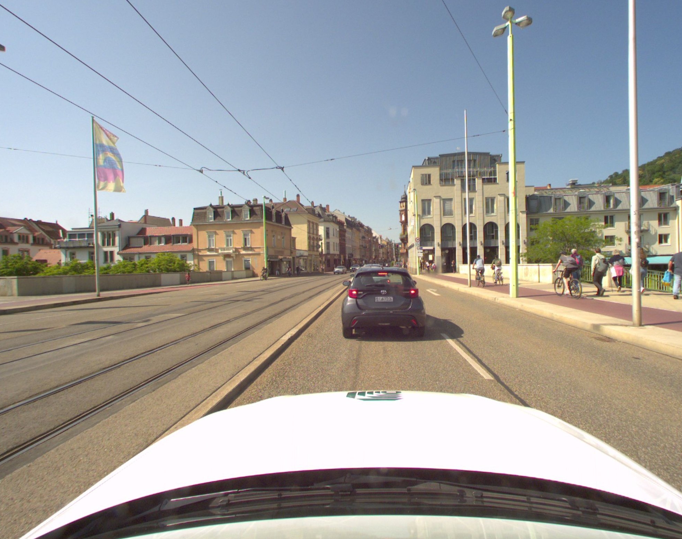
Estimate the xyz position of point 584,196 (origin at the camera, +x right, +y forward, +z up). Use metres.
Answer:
(32.90, 42.55, 9.67)

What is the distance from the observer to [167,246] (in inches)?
2097

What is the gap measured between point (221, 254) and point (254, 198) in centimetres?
1058

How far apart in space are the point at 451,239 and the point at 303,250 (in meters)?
31.0

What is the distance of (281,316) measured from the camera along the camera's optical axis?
999 cm

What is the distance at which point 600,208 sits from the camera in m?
41.4

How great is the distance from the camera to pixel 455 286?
19.3 m

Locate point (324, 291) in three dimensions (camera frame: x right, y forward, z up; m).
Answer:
(-0.91, 19.21, -1.22)

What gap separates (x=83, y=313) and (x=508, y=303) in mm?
15823

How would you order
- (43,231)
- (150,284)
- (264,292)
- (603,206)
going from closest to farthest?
(264,292)
(150,284)
(603,206)
(43,231)

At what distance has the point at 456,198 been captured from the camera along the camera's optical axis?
1733 inches

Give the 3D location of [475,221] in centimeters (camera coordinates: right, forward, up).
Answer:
(1809, 4372, 633)

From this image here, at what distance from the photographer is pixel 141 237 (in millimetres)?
54646

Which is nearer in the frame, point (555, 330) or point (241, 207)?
point (555, 330)

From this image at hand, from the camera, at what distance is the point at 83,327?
9373 millimetres

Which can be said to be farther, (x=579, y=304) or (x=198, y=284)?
(x=198, y=284)

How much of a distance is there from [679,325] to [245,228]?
48.8 m

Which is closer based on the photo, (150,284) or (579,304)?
(579,304)

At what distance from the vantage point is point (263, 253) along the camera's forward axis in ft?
162

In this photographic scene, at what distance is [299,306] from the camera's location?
40.5 feet

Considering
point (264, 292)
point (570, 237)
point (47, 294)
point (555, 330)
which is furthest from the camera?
point (570, 237)

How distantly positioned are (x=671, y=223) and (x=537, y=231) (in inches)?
791

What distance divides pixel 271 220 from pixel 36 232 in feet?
223
